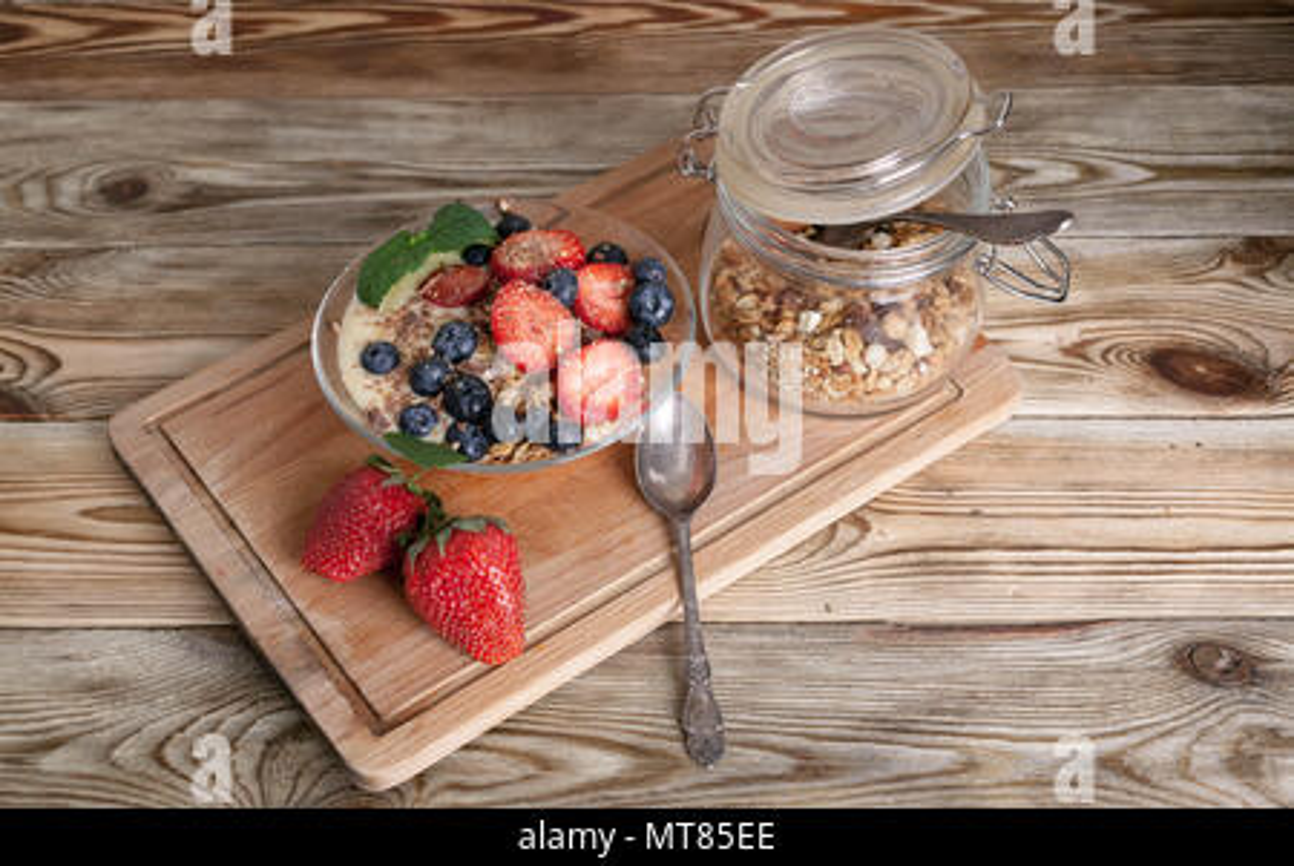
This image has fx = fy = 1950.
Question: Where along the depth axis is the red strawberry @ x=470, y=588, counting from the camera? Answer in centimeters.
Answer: Approximately 66.6cm

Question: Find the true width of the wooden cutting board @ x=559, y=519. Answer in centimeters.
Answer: Approximately 18.4cm

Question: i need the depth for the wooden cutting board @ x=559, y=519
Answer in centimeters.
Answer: Approximately 71.5cm

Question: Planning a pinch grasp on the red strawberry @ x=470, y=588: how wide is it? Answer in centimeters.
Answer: Approximately 3.9cm

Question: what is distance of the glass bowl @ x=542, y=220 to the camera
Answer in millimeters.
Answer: Approximately 779mm

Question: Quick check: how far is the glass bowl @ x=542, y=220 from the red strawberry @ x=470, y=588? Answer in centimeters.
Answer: Approximately 17.9cm

